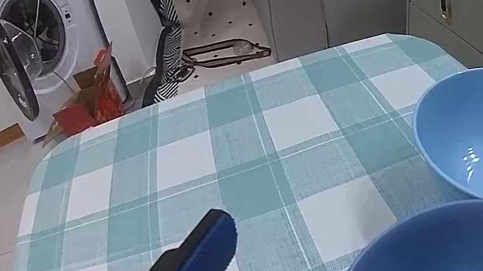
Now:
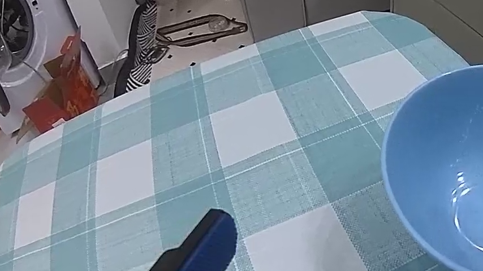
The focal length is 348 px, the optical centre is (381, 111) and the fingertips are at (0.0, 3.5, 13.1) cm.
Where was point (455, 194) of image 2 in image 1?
[467, 162]
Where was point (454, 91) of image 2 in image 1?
[463, 86]
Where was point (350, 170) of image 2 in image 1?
[383, 151]
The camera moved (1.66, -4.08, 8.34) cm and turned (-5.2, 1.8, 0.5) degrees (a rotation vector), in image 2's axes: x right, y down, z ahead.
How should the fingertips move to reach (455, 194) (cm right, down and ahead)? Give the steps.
Same point in image 1: (467, 162)
Lens distortion: small
Without the rotation = (467, 162) rotated by (5.2, -1.8, -0.5) degrees = (455, 129)
Shift in y = 129 − 194 = -65 px
Pixels from centre = 129 − 111 = 18 px
Depth = (focal length × move down − pixels from centre × move ahead) ÷ shift = (348 × (-4.08) − 18 × 8.34) ÷ (-65) = (-1419.84 − 150.12) ÷ (-65) = -1569.96 ÷ (-65) = 24.2 cm
Right of the camera ≈ 5.3 cm
Down from the camera ≈ 6.0 cm
From the fingertips = (right, down, depth) − fingertips = (5.3, 6.0, 24.2) − (0.0, 3.5, 13.1) = (5.3, 2.5, 11.1) cm
Between the fingers? no
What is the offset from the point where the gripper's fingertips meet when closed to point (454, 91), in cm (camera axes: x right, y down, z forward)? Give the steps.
Same point in image 1: (463, 86)
Lens distortion: small
Without the rotation = (463, 86) rotated by (5.2, -1.8, -0.5) degrees = (452, 54)
Shift in y = 54 − 91 = -37 px
Pixels from centre = 54 − 111 = -57 px
Depth = (focal length × move down − pixels from centre × move ahead) ÷ shift = (348 × (-4.08) − (-57) × 8.34) ÷ (-37) = (-1419.84 − (-475.38)) ÷ (-37) = -944.46 ÷ (-37) = 25.5 cm
Right of the camera = (x − centre x) × depth ÷ focal length = (454 − 381) × 25.5 ÷ 348 = 5.3 cm
Down from the camera = (y − centre y) × depth ÷ focal length = (91 − 111) × 25.5 ÷ 348 = -1.5 cm
From the fingertips = (right, down, depth) − fingertips = (5.3, -1.5, 25.5) − (0.0, 3.5, 13.1) = (5.3, -5.0, 12.4) cm
Between the fingers? no
